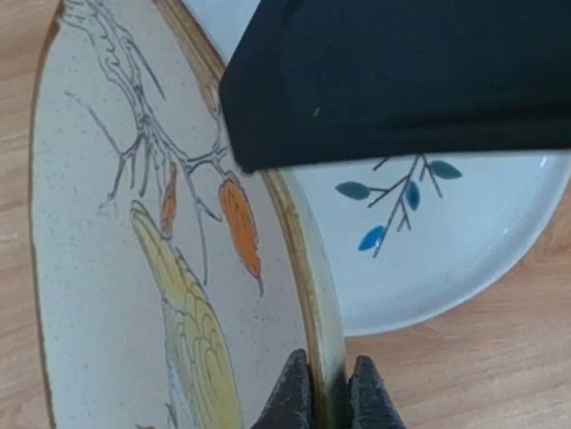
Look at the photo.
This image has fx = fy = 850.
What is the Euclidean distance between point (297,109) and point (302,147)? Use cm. 0.5
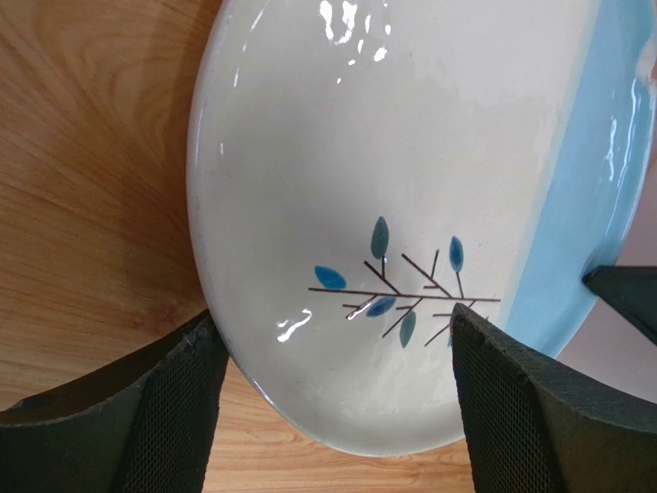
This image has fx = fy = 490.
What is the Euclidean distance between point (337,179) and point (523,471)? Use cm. 9.1
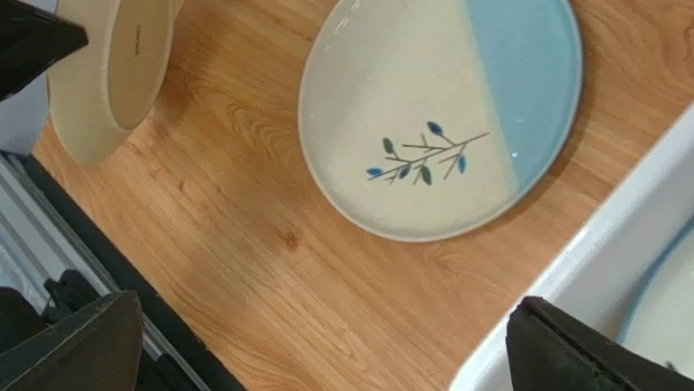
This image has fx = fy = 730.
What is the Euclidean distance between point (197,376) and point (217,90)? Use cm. 24.2
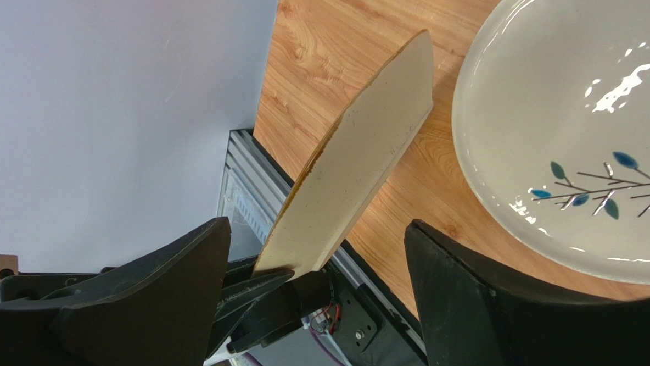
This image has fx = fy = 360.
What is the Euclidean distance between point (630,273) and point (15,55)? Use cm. 60.3
